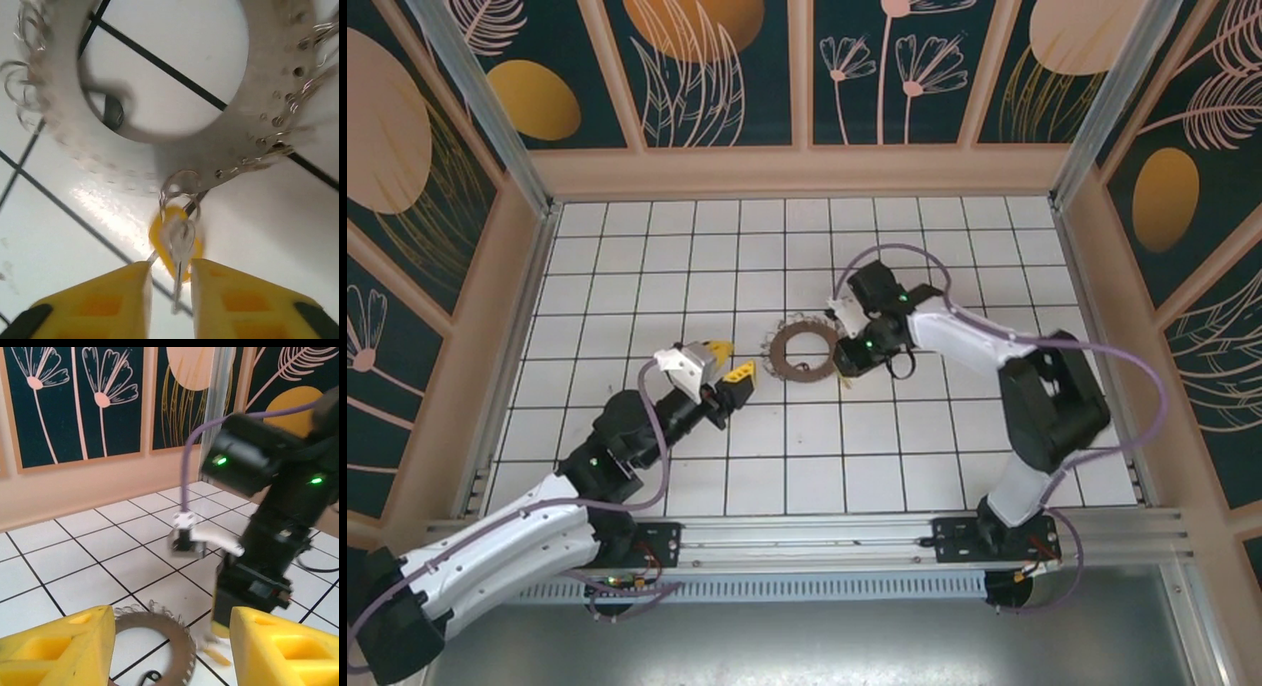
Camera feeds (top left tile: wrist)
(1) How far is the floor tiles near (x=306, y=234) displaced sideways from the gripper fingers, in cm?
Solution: right 6.6 cm
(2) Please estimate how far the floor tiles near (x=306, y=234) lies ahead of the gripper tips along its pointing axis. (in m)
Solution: 0.038 m
